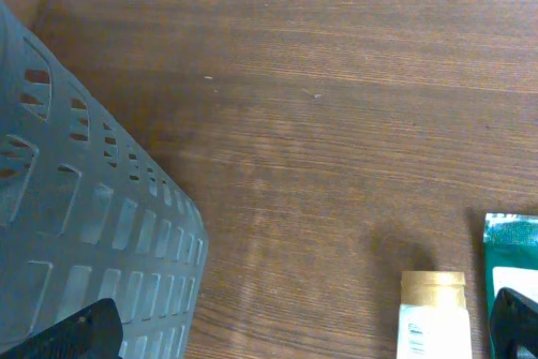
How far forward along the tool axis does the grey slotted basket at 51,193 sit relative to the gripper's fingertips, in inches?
1.8 in

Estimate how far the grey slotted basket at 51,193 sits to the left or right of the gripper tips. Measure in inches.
3.6 in to the left

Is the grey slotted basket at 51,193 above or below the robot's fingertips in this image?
above

